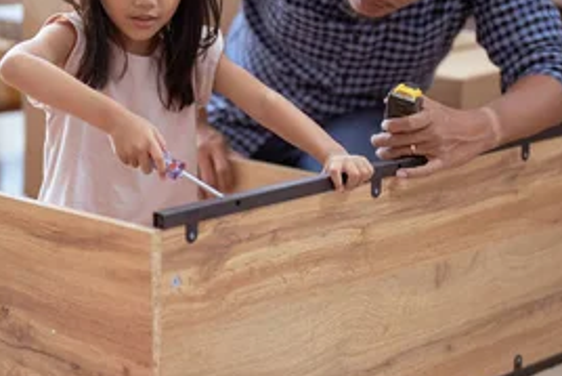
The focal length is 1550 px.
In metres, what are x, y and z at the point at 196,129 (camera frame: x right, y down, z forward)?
(-0.13, -0.09, 2.32)

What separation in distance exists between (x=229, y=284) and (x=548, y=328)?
29.6 inches

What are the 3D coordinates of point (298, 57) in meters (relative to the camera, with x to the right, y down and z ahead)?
(0.03, -0.21, 2.56)

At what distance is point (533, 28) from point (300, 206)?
64cm

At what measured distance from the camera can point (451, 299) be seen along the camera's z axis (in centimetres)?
224

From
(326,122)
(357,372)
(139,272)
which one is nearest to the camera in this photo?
(139,272)

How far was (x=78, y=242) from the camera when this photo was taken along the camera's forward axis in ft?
6.05

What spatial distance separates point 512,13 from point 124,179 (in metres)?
0.67

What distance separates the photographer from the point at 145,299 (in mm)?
1800

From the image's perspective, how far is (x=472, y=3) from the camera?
2467 millimetres

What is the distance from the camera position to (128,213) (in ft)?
7.28

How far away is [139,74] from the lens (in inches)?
85.7

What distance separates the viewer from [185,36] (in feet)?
7.05

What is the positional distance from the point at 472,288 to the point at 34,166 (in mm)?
1235

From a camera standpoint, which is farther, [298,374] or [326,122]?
[326,122]

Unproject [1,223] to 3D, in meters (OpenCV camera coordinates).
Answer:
(-0.35, 0.04, 1.93)

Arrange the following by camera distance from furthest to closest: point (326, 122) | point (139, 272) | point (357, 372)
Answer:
point (326, 122)
point (357, 372)
point (139, 272)

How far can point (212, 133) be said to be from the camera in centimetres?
244

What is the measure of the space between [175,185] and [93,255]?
1.38 feet

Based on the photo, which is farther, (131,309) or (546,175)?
(546,175)

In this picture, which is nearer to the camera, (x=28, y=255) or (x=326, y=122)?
(x=28, y=255)

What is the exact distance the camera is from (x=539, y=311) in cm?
243
